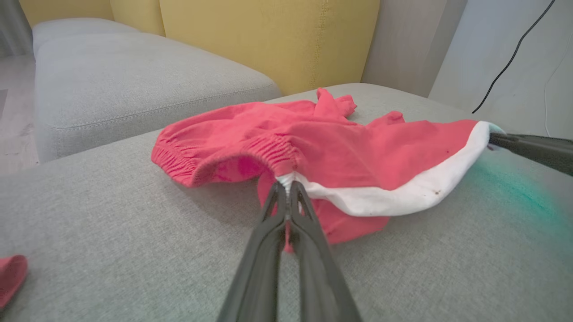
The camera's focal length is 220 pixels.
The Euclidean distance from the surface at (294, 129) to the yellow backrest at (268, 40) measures 67.9 centimeters.
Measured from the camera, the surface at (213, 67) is 59.8 centimeters away.
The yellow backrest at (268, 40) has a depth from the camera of 68.0 centimeters.
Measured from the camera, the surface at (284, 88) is 70.5 centimeters away.
